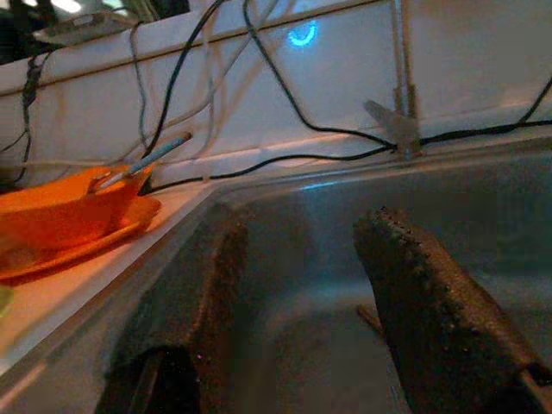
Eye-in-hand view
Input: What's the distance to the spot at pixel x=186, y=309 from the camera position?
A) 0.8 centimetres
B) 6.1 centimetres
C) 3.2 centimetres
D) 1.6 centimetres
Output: B) 6.1 centimetres
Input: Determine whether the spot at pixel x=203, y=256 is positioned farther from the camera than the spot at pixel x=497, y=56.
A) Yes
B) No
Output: B) No
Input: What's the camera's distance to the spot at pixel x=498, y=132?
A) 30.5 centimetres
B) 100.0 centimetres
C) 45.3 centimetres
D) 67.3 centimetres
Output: C) 45.3 centimetres
